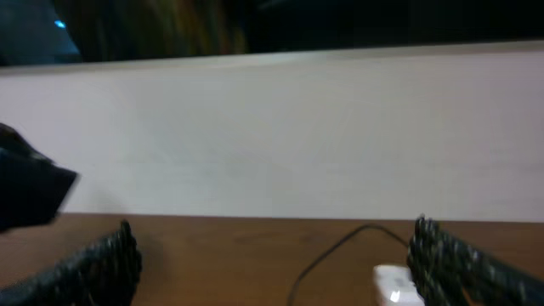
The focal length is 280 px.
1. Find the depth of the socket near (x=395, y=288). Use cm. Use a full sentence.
From the lens, the socket near (x=395, y=288) is about 34.3 centimeters away.
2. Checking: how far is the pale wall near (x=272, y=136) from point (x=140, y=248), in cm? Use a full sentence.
distance from the pale wall near (x=272, y=136) to point (x=140, y=248) is roughly 36.0 centimeters
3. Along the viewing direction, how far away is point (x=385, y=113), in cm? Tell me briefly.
The picture puts point (x=385, y=113) at a depth of 58.5 centimeters.
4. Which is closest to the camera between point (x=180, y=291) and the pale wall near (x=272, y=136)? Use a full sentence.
Between point (x=180, y=291) and the pale wall near (x=272, y=136), the one closer to the camera is point (x=180, y=291).
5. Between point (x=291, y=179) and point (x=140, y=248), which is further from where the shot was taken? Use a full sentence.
In terms of distance to the camera, between point (x=140, y=248) and point (x=291, y=179) the larger belongs to point (x=291, y=179).
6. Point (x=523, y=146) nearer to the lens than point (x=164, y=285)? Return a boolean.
false
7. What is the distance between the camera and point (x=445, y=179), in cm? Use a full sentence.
In this image, the depth of point (x=445, y=179) is roughly 60.3 centimeters.
